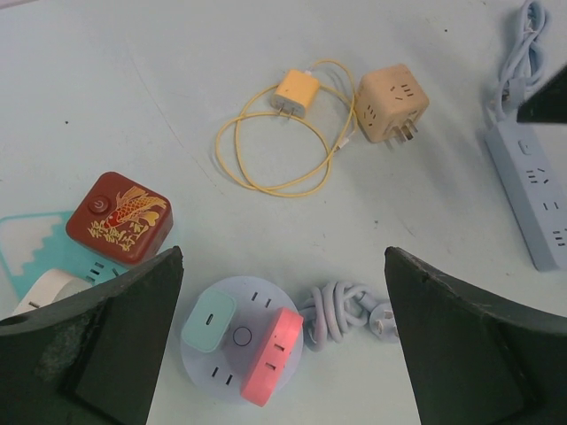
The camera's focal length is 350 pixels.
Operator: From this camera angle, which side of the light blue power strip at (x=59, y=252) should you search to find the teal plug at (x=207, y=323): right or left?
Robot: Right.
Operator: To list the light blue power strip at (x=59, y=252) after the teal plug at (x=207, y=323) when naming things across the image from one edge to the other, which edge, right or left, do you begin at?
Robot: Right.
